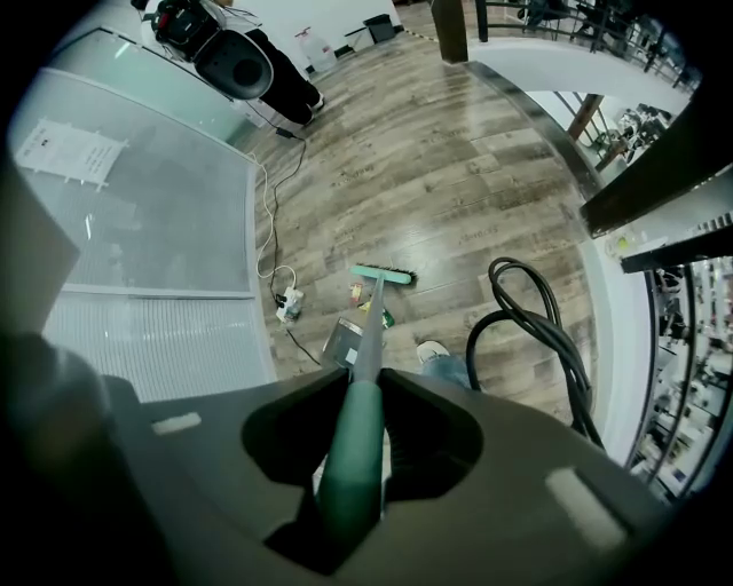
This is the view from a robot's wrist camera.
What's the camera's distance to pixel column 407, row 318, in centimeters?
Roughly 73.3 centimeters
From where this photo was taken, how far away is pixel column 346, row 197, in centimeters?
Roughly 88.6 centimeters
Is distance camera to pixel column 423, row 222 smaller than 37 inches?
Yes
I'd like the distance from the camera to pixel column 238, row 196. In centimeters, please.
Roughly 114.9 centimeters
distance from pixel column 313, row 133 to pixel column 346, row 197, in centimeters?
Roughly 78.4 centimeters
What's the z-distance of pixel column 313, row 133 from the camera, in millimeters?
Roughly 1052 millimeters
